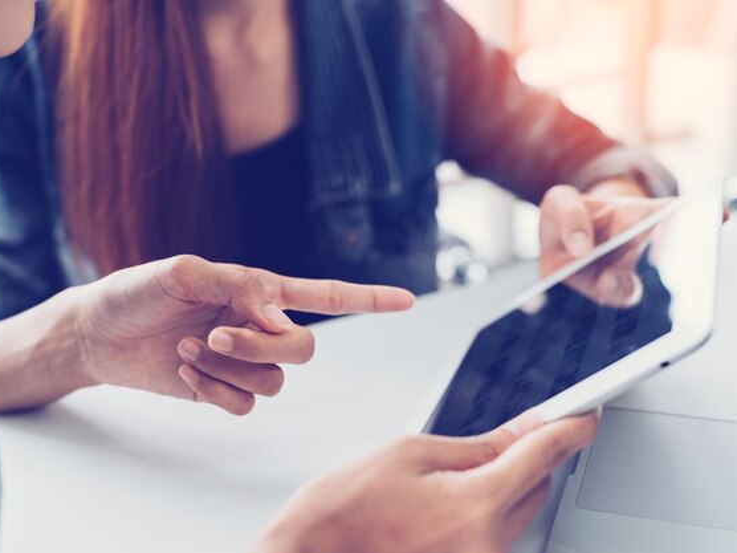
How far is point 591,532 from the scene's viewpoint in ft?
1.67

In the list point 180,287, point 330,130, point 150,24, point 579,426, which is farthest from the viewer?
point 330,130

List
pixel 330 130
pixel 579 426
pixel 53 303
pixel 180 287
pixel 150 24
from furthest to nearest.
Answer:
1. pixel 330 130
2. pixel 150 24
3. pixel 53 303
4. pixel 180 287
5. pixel 579 426

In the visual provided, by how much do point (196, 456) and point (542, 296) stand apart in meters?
0.28

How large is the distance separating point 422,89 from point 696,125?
1873 mm

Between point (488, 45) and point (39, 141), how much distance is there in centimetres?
53

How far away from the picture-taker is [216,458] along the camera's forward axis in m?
0.63

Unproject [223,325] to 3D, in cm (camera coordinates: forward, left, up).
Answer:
(61, 10, -3)

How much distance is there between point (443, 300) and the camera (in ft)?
2.76

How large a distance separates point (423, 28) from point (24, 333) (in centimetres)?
60

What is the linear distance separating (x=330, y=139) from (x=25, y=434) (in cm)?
50

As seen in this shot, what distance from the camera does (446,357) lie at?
75 cm

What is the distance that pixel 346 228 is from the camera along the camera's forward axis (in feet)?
3.44

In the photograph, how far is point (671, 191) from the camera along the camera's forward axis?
926mm

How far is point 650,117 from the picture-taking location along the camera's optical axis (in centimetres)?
262

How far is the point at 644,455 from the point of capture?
569 mm

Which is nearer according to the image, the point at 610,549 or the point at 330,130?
the point at 610,549

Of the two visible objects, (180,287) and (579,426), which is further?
(180,287)

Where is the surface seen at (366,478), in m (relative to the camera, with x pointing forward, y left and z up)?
(0.46, 0.00, -0.10)

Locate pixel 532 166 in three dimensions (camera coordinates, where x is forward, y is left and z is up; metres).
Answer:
(1.04, -0.19, 0.13)

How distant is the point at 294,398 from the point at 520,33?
1835 mm

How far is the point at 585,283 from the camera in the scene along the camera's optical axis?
65 centimetres

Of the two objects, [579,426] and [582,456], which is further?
[582,456]
